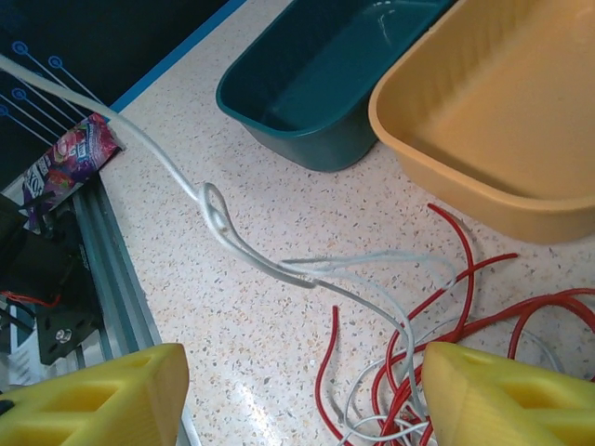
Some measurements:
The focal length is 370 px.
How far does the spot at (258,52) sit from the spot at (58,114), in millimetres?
416 millimetres
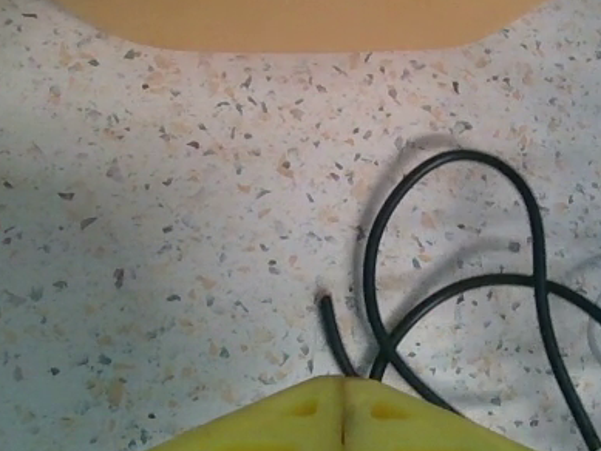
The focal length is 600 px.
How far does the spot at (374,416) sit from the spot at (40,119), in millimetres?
103 millimetres
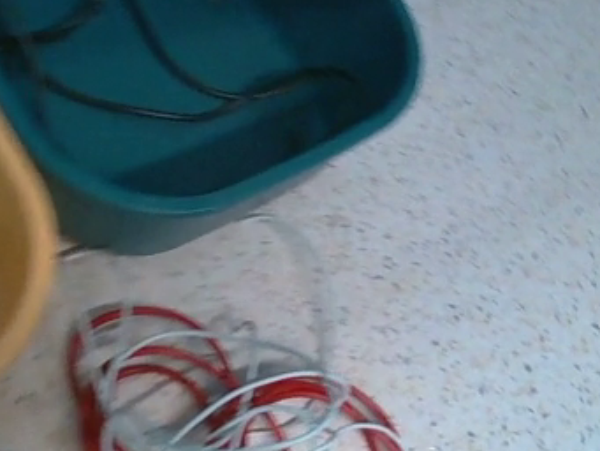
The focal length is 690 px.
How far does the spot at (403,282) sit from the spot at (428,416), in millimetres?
59 millimetres
